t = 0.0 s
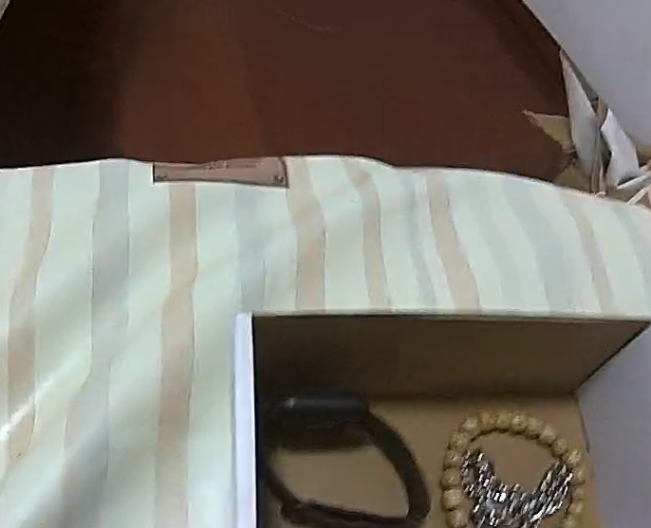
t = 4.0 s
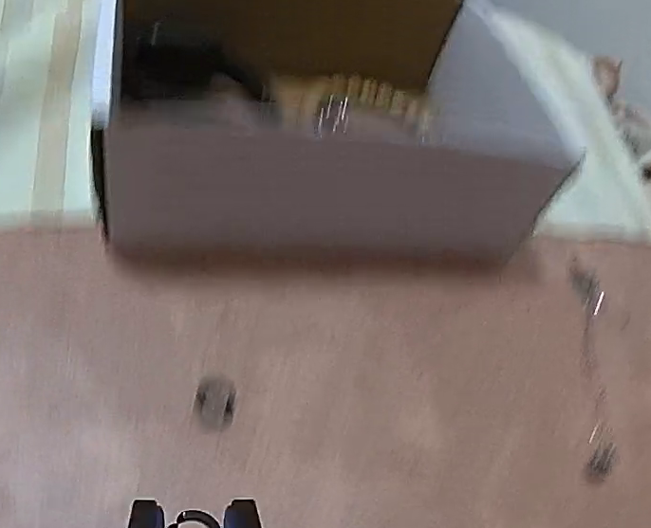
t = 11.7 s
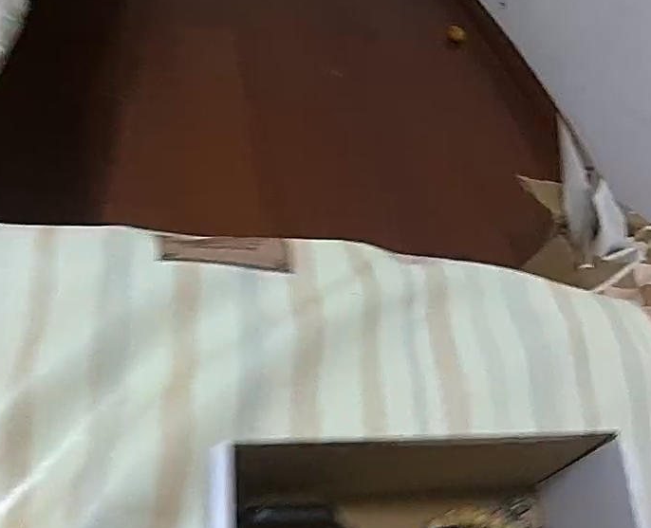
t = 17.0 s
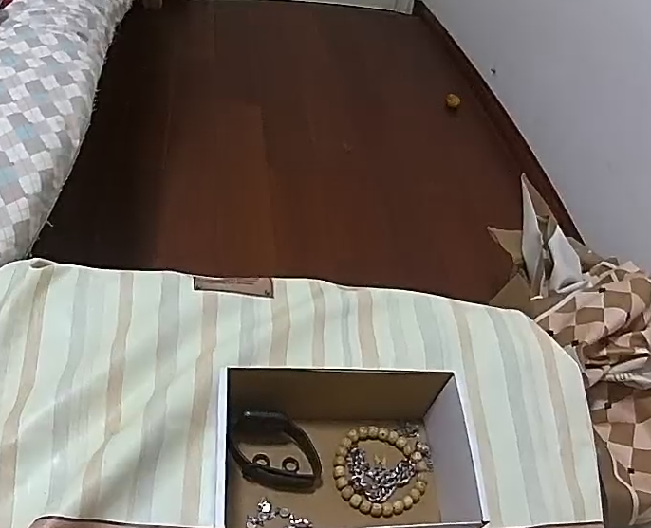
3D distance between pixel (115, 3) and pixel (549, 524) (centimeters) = 116.9
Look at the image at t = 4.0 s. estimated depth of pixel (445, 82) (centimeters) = 30.4
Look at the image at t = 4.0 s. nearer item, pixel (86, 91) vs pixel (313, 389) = pixel (313, 389)
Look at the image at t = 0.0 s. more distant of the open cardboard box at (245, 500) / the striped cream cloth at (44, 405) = striped cream cloth
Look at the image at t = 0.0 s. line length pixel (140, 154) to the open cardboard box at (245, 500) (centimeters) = 87.9
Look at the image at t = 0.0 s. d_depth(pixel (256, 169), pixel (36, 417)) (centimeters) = 10.9
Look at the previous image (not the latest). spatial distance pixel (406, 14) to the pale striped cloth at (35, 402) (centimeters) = 163.8
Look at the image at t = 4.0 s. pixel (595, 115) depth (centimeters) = 37.9
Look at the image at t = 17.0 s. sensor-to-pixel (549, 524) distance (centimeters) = 42.8
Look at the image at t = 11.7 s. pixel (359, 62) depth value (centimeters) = 136.2
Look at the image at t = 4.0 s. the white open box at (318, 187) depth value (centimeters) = 20.6
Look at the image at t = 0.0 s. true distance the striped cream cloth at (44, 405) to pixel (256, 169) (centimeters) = 17.3
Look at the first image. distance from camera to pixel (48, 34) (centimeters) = 114.4
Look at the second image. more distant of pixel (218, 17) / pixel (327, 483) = pixel (218, 17)
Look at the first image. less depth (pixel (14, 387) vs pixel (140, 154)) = pixel (14, 387)
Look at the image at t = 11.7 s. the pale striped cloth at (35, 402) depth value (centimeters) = 23.4
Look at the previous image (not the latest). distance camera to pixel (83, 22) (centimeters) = 125.5
